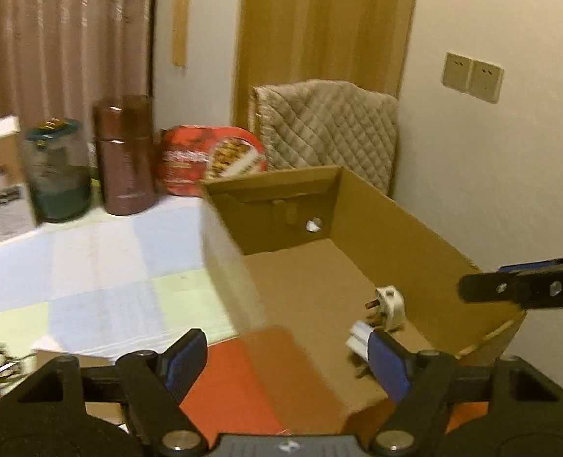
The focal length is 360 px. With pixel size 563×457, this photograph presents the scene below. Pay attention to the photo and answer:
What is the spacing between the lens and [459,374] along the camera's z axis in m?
0.09

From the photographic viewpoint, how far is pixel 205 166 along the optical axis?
0.65 meters

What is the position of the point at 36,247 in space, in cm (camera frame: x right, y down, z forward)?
(-39.3, 2.5, 49.2)

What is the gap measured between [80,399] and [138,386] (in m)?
0.02

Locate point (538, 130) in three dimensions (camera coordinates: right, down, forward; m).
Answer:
(0.566, -0.228, 0.646)

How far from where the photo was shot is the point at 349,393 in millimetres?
348

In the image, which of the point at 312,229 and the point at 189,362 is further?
the point at 312,229

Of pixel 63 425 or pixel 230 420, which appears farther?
pixel 230 420

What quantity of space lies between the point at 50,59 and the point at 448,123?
136.9cm

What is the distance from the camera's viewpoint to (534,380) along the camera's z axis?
0.07 metres

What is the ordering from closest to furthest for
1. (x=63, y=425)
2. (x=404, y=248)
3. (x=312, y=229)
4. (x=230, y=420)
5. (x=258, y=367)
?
(x=63, y=425) < (x=230, y=420) < (x=258, y=367) < (x=404, y=248) < (x=312, y=229)

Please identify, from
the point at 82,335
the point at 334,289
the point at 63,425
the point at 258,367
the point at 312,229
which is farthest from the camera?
the point at 312,229

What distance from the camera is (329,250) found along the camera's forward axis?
56.2 cm

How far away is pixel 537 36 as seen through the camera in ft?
1.88

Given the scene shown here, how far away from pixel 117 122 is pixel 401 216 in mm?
444

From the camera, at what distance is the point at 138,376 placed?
0.08 m

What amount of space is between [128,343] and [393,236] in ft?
1.13

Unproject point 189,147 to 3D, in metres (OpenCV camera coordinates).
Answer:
(-0.167, -0.148, 0.639)

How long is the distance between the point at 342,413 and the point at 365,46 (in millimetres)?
870

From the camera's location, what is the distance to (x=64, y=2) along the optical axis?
0.98m

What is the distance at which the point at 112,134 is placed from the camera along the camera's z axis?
53.0 centimetres

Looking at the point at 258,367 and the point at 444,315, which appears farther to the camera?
the point at 444,315

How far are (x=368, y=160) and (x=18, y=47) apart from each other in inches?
52.43
